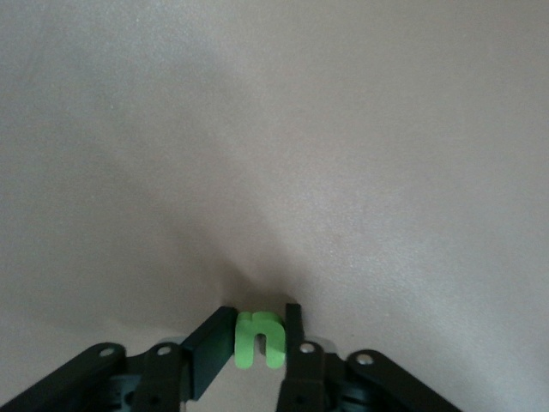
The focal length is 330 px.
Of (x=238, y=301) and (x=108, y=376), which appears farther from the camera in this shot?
(x=238, y=301)

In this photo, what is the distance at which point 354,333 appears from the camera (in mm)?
160

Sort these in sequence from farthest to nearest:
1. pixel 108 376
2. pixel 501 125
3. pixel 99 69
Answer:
pixel 501 125, pixel 99 69, pixel 108 376

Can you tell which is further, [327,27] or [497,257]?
[497,257]

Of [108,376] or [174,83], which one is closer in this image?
[108,376]

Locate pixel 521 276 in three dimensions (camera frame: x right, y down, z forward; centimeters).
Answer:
(12.3, 3.4, 16.6)

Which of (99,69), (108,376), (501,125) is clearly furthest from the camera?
(501,125)

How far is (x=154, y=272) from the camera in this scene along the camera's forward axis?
5.69 inches

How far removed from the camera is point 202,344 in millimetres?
120

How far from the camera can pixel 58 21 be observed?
0.419 feet

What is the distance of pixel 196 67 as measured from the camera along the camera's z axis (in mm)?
136

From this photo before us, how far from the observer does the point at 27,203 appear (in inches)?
5.30

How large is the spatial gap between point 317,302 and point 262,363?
39 millimetres

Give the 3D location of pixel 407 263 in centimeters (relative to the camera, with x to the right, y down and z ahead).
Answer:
(6.2, 2.5, 15.8)

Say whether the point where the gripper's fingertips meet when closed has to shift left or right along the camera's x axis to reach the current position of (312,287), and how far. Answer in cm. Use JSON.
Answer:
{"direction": "right", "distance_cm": 2.7}

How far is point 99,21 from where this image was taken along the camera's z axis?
12.9 cm

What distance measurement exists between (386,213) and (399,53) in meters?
0.071

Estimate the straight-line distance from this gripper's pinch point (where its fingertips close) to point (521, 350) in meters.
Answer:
0.138

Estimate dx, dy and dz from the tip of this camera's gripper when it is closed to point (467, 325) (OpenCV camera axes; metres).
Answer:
(0.107, -0.004, 0.002)

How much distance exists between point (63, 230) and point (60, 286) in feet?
0.079

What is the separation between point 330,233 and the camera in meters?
0.152

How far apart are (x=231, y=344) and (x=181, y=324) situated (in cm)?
2.4

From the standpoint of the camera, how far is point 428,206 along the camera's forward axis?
15.6 centimetres

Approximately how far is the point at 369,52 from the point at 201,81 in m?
0.073

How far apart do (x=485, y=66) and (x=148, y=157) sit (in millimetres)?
155

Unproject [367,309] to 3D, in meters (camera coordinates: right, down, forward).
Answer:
(0.043, 0.048, 0.159)
